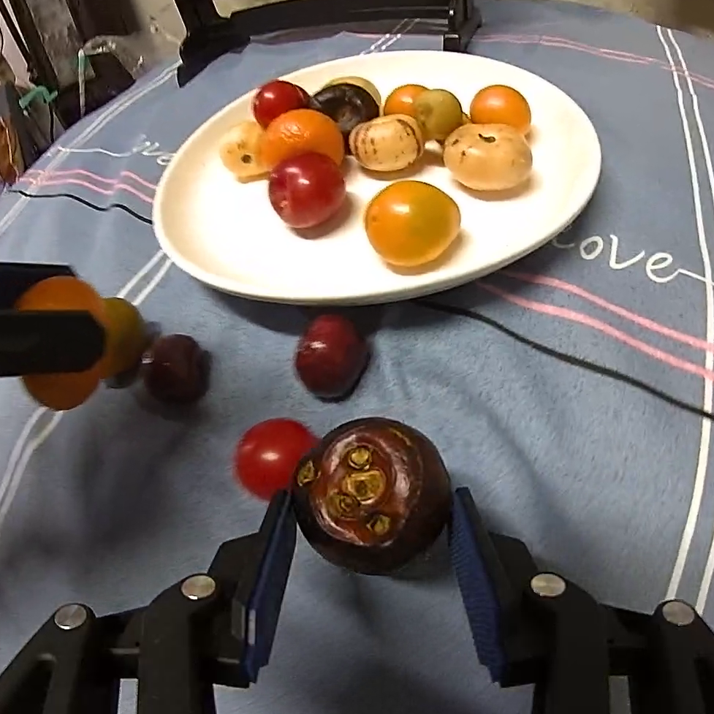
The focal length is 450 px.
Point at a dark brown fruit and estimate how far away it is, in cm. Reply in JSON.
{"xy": [370, 492], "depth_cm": 10.9}
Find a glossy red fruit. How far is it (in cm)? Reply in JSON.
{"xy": [334, 354], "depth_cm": 16.4}
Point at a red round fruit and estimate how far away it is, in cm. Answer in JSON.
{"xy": [272, 446], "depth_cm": 14.7}
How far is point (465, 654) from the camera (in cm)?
12.3
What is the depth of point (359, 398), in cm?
17.6
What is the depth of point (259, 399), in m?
0.185
